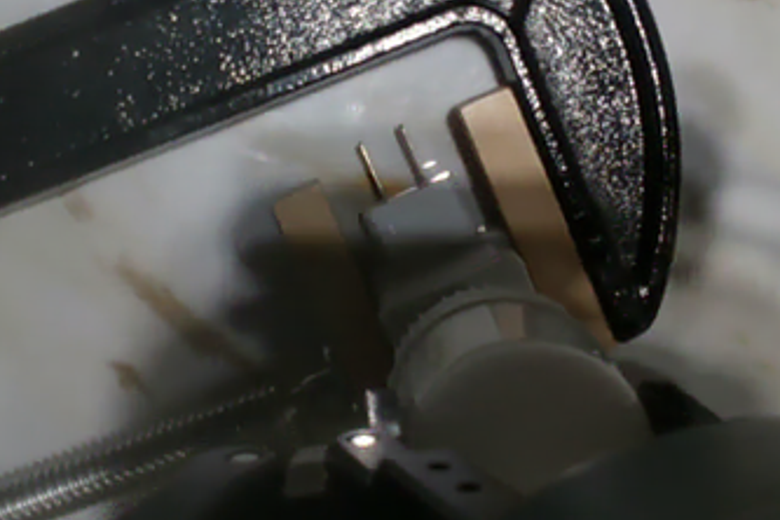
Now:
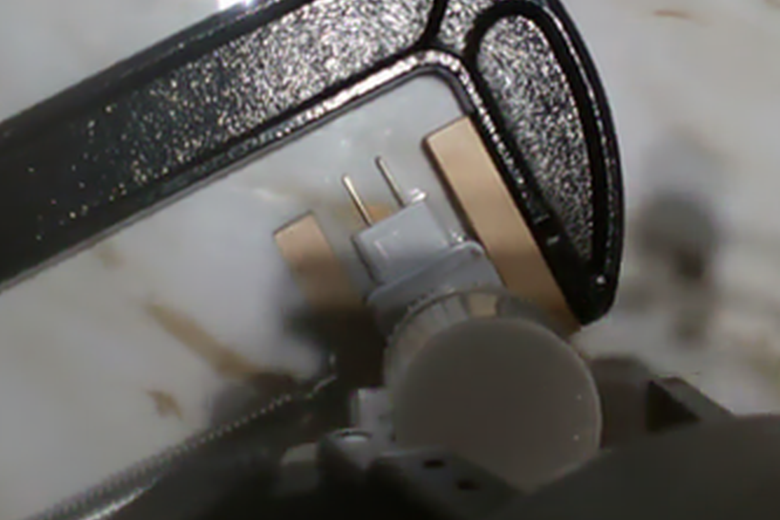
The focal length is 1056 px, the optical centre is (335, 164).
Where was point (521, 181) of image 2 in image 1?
[563, 168]
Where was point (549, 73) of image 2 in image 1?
[607, 46]
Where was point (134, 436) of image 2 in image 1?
[93, 409]
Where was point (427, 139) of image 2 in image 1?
[459, 109]
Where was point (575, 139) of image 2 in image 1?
[630, 126]
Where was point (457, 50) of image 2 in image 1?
[504, 9]
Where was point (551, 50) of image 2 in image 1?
[613, 19]
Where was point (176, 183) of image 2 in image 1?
[166, 132]
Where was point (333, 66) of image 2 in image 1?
[359, 15]
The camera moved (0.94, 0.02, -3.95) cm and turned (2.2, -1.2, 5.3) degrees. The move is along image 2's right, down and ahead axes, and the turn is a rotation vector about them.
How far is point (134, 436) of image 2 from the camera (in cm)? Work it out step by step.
In image 1: (93, 409)
Lens distortion: small
With the camera's turn undone = (93, 409) rotated by (-2.2, 1.2, -5.3) degrees = (139, 471)
Disparity in y = 471 - 436 = 35 px
Pixels from centre = 471 - 164 = 307 px
Depth = (focal length * move down - pixels from centre * move ahead) / disparity = (1056 * 0.02 - 307 * (-3.95)) / 35 = (21.12 - (-1212.65)) / 35 = 1233.77 / 35 = 35.3 cm
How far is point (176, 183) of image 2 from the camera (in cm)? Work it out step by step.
In image 1: (166, 132)
Lens distortion: small
With the camera's turn undone = (166, 132) rotated by (-2.2, 1.2, -5.3) degrees = (188, 187)
Disparity in x = 188 - 176 = 12 px
Pixels from centre = 188 - 335 = -147 px
Depth = (focal length * move right - pixels from centre * move ahead) / disparity = (1056 * 0.94 - (-147) * (-3.95)) / 12 = (992.64 - 580.65) / 12 = 411.99 / 12 = 34.3 cm
